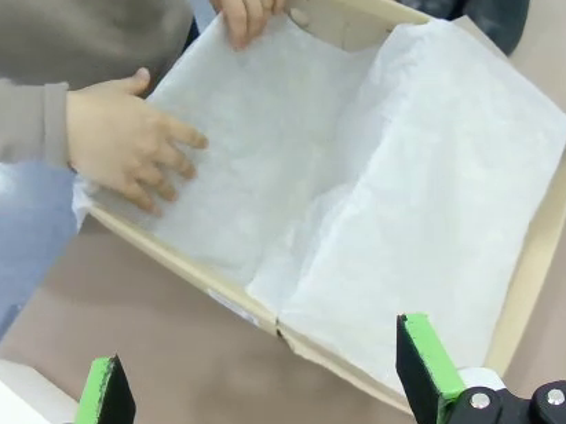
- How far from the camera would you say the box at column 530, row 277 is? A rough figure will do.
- About 47 cm
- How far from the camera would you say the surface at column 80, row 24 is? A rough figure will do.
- About 51 cm
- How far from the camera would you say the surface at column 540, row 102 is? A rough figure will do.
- About 47 cm
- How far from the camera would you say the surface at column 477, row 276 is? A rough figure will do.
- About 46 cm
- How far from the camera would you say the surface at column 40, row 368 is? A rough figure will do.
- About 49 cm
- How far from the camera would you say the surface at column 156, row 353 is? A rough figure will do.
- About 49 cm
